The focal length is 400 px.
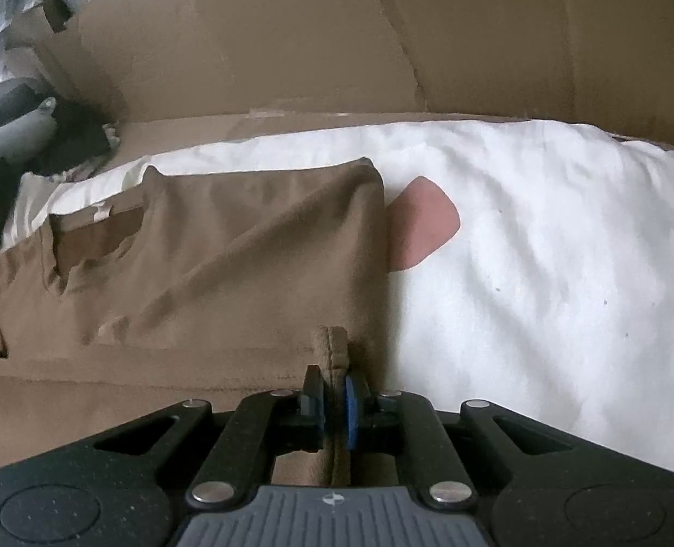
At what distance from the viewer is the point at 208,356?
0.578 feet

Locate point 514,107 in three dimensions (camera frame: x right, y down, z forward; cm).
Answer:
(12.2, -11.5, 24.3)

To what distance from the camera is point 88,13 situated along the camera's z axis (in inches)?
14.87

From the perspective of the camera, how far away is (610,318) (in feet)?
0.450

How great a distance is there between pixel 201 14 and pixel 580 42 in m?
0.324

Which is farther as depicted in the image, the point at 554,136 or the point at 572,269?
the point at 554,136

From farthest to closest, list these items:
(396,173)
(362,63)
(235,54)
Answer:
(235,54), (362,63), (396,173)

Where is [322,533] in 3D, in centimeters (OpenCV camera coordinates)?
(-0.2, 3.5, 4.6)

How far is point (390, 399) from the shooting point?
3.76 inches

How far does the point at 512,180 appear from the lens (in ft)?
0.645

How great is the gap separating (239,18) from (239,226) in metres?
0.206

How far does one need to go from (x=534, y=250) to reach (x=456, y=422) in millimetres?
118

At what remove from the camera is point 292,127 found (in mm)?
350

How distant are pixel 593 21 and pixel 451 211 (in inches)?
5.59

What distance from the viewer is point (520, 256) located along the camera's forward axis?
17.2cm

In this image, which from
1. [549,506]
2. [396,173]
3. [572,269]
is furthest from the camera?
[396,173]

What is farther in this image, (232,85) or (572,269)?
(232,85)

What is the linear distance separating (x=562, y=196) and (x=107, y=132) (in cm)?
64.4

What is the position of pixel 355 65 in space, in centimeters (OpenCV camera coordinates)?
(1.5, -16.3, 28.6)

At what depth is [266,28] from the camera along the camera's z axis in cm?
29.4

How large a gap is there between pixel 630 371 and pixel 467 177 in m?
0.134

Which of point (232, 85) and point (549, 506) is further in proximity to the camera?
point (232, 85)

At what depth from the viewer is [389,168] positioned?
0.241m
